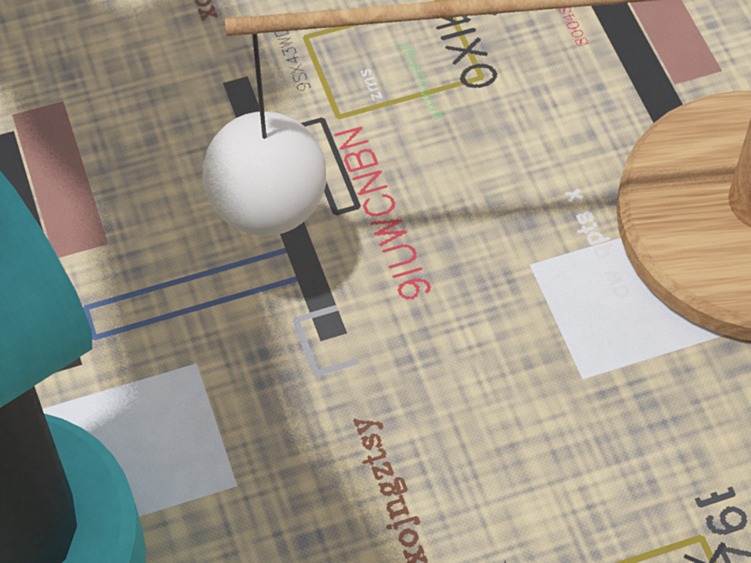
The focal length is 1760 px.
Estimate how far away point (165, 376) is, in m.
0.590
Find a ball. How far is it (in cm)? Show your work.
Location: (264, 173)
Opposite edges: (220, 130), (307, 217)
Apparent size = sqrt((307 - 220)**2 + (217 - 130)**2) = 123 px
Real size ~ 3.9 cm
Distance = focal length * real size / apparent size = 1760 * 3.9 / 123 = 55.8 cm
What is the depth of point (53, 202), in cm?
62.8
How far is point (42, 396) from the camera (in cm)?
58.7
